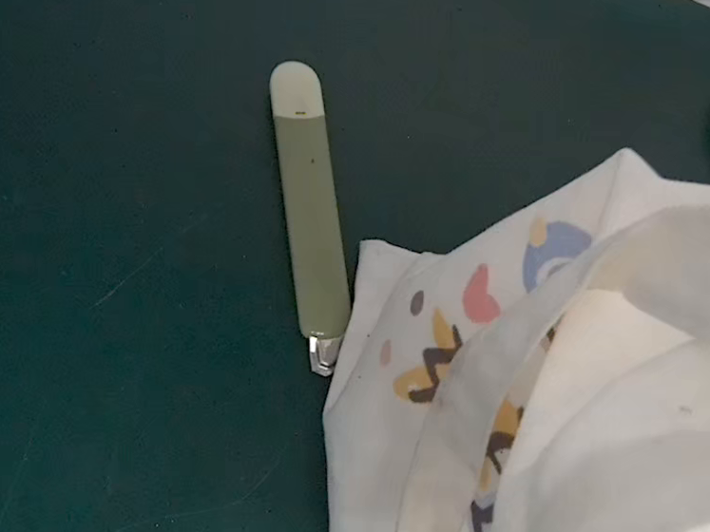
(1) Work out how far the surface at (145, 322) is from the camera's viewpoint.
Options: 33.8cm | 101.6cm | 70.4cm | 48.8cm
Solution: 33.8cm
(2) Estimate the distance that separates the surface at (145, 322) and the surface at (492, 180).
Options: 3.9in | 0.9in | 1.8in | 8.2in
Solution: 8.2in
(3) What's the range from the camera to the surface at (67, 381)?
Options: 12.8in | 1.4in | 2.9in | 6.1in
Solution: 12.8in
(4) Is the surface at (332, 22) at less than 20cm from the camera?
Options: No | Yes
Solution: No
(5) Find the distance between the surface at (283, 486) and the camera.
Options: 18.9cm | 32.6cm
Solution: 32.6cm
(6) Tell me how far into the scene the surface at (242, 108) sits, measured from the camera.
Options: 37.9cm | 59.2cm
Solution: 37.9cm
